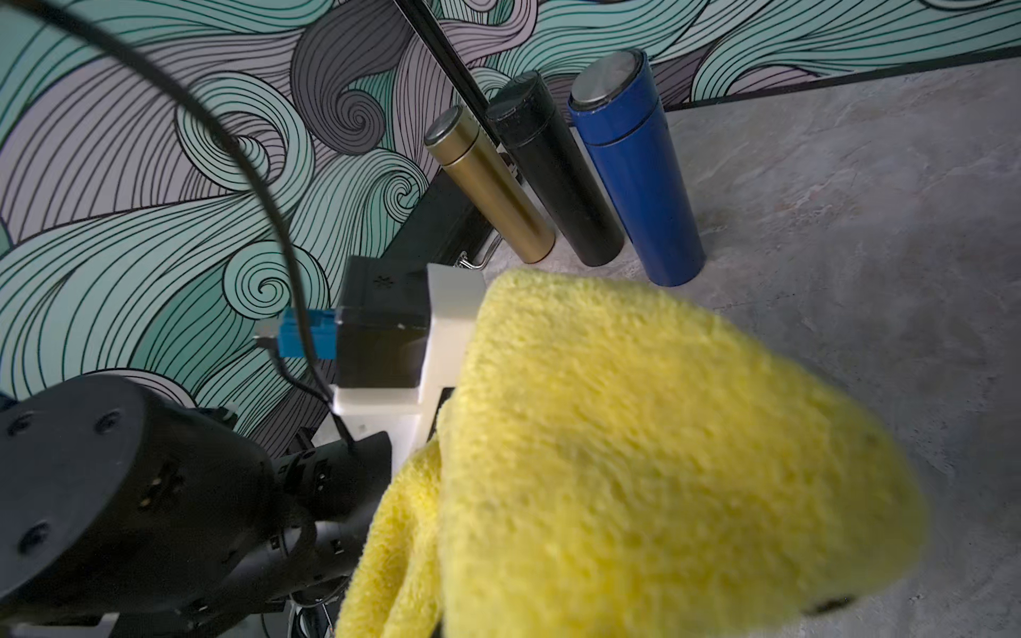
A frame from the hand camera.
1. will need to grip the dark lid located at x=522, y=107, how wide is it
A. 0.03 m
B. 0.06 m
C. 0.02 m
B
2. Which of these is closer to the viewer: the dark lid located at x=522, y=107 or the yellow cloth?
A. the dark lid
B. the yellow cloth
B
